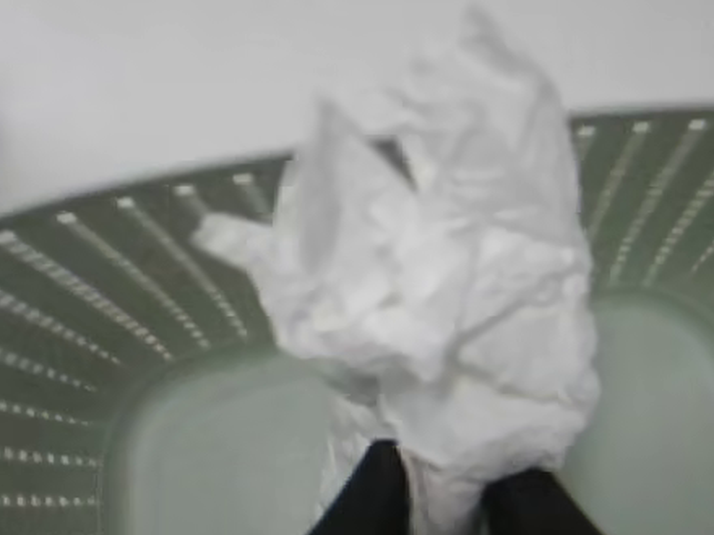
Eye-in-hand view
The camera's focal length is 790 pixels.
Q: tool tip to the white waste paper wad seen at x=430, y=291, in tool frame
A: Measured from the fingertips in the gripper frame, the white waste paper wad seen at x=430, y=291 lies 0.2 cm to the left, 3.8 cm up and 0.8 cm back.
